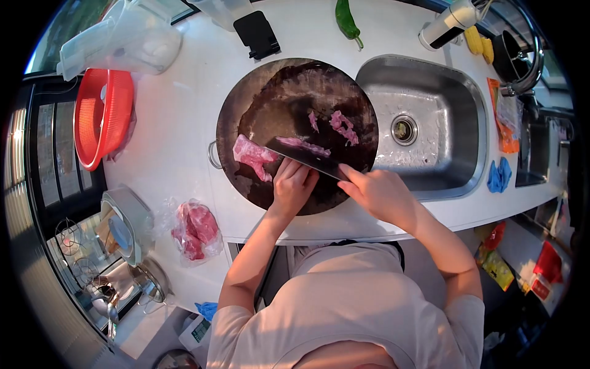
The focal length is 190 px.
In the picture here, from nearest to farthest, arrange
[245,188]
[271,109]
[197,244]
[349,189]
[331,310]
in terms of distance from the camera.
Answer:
1. [331,310]
2. [349,189]
3. [271,109]
4. [245,188]
5. [197,244]

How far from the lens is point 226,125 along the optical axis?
377 mm

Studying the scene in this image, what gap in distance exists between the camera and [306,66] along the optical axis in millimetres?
326

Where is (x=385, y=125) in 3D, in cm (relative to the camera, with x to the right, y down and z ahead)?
(30.6, -20.0, 57.4)

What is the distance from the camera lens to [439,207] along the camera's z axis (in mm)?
389

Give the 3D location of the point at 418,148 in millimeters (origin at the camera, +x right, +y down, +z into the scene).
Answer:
(443, -127, 572)

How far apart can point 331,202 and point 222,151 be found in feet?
0.86

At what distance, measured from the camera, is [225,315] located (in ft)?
0.78

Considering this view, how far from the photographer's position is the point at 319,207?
1.322 feet

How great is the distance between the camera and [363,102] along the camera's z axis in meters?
0.33

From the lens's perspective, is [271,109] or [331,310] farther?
[271,109]

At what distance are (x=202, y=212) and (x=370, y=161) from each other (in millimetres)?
429

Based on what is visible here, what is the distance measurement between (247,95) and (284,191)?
21.4cm

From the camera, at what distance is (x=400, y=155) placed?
588 mm

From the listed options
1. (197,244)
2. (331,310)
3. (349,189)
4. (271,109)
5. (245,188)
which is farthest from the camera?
(197,244)

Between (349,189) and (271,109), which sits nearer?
(349,189)

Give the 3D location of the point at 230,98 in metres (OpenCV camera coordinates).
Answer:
(-0.141, -0.182, 0.361)

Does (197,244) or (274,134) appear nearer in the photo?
(274,134)

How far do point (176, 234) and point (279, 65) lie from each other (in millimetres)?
502

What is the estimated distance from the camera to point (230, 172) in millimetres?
402

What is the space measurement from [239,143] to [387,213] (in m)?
0.30

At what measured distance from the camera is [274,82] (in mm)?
341

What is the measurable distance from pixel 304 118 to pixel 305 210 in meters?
0.19
